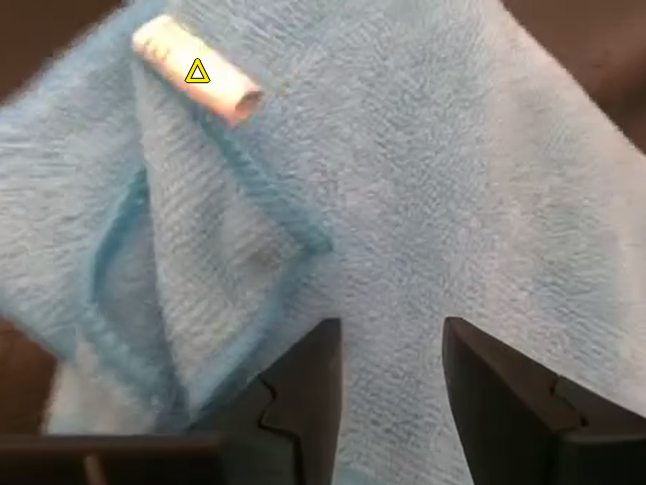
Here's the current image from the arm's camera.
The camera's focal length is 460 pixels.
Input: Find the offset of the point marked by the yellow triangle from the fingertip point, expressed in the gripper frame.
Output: Left by 42 mm, then up by 60 mm, then forward by 5 mm.
